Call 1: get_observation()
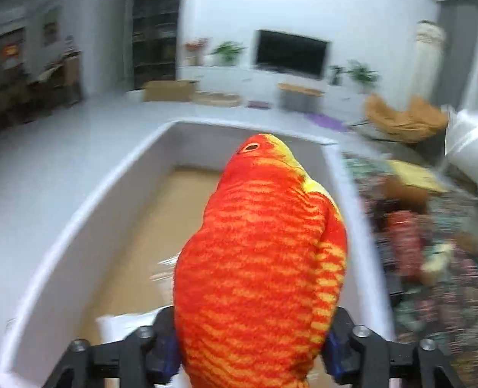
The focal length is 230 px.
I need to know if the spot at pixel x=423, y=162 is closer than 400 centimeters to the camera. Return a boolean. true
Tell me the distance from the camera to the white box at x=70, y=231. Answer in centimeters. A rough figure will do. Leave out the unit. 20
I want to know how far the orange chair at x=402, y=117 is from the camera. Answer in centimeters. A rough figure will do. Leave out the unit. 181
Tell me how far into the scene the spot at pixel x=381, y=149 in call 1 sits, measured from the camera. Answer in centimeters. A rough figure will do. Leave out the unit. 210
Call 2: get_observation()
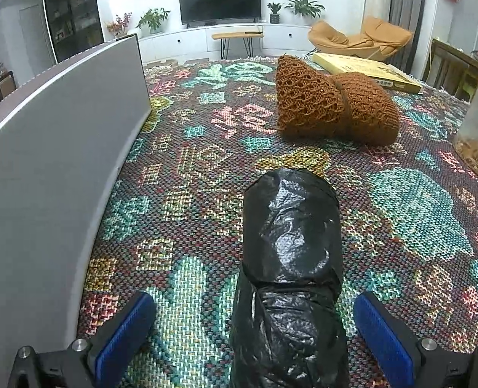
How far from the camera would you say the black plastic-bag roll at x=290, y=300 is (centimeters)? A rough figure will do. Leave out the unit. 7
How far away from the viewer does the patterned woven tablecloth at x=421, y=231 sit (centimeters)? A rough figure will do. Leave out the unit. 13
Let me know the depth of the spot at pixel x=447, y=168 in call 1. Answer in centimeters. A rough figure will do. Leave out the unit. 189
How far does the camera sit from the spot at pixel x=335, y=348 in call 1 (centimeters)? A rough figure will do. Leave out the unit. 7
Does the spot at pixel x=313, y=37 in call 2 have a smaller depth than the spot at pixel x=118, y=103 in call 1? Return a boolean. true
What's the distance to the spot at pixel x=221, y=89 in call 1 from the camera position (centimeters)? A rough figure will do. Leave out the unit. 277
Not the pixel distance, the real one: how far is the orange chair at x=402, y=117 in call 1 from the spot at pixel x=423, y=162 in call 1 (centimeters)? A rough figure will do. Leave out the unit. 66
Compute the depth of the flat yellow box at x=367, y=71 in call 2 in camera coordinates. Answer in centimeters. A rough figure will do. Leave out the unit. 32
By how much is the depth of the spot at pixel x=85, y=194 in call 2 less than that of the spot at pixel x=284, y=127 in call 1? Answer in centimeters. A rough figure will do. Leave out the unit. 207
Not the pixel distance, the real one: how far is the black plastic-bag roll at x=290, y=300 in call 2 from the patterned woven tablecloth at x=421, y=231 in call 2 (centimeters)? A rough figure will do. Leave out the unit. 13
